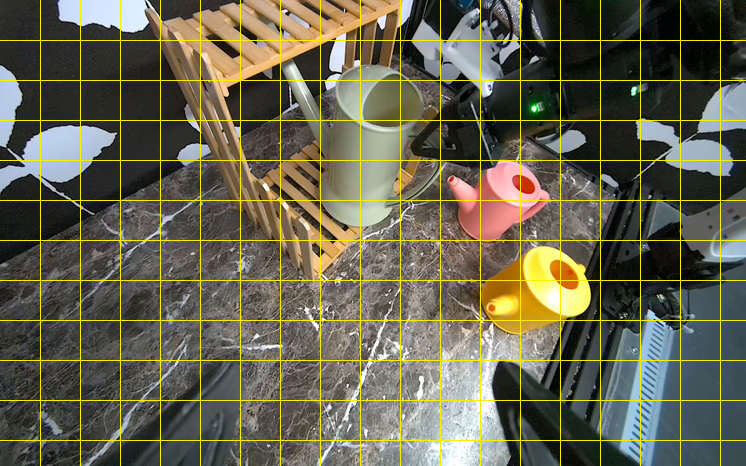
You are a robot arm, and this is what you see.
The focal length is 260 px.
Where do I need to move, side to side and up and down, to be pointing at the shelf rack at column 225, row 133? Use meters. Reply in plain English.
I'd say 0.153 meters left and 0.044 meters up.
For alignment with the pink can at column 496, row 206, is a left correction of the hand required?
No.
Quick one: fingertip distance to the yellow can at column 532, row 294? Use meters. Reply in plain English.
That's about 0.339 meters.
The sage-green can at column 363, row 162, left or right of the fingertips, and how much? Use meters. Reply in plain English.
Approximately 0.004 meters left.
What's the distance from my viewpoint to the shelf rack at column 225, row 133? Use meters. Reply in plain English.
0.284 meters, roughly.
